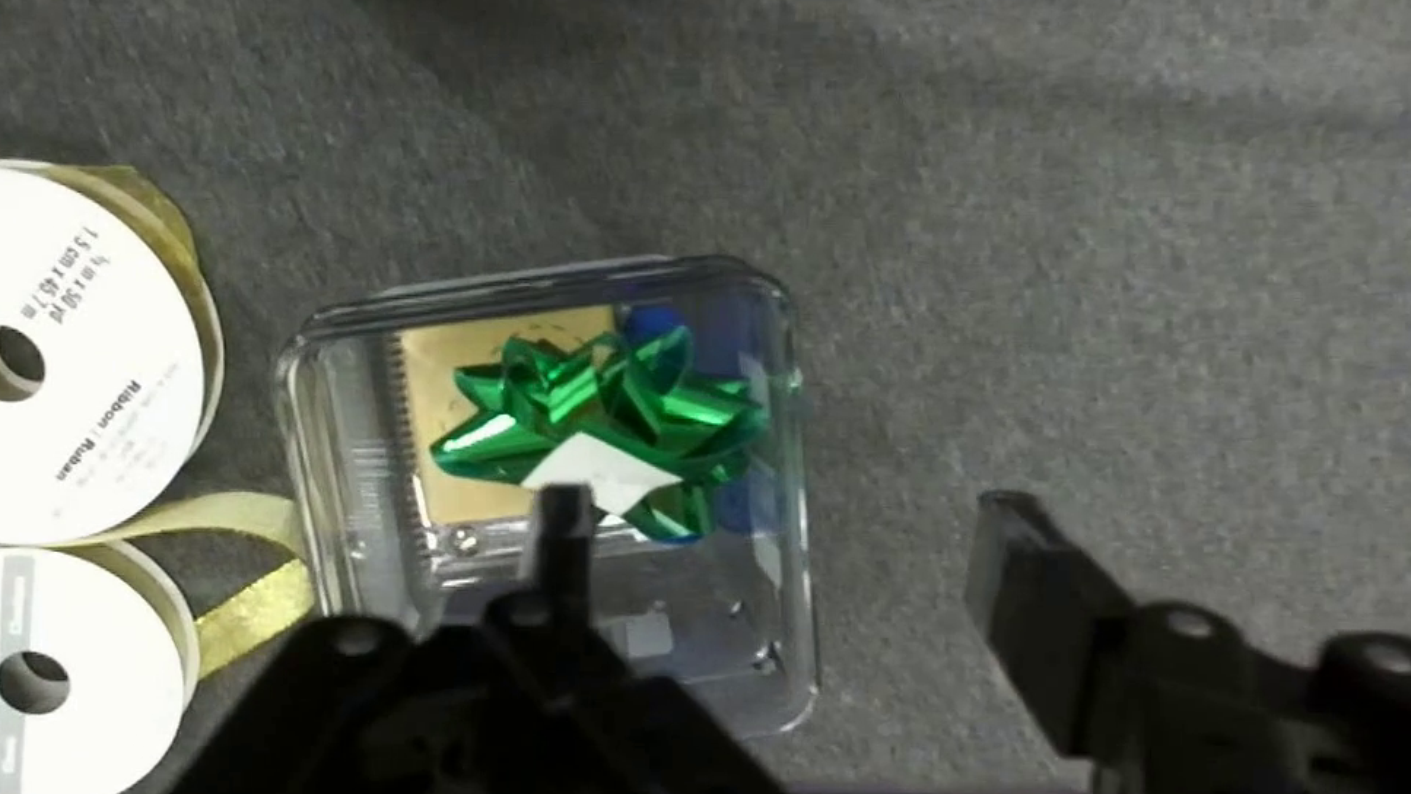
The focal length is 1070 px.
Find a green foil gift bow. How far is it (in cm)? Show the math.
Pixel: (619, 391)
Edge pixels: (465, 367), (747, 457)
Apparent size = sqrt((747 - 465)^2 + (457 - 367)^2) = 296 px
Real size ≈ 6.4 cm
Depth = focal length * real size / apparent size = 1070 * 6.4 / 296 = 23.1 cm
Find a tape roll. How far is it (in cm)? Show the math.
Pixel: (35, 250)
Edge pixels: (9, 162), (9, 542)
Apparent size = 542 - 162 = 380 px
Real size ≈ 10.0 cm
Depth = focal length * real size / apparent size = 1070 * 10.0 / 380 = 28.2 cm
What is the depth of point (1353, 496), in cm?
34.6
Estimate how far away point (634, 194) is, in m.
0.295
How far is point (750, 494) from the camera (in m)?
0.239
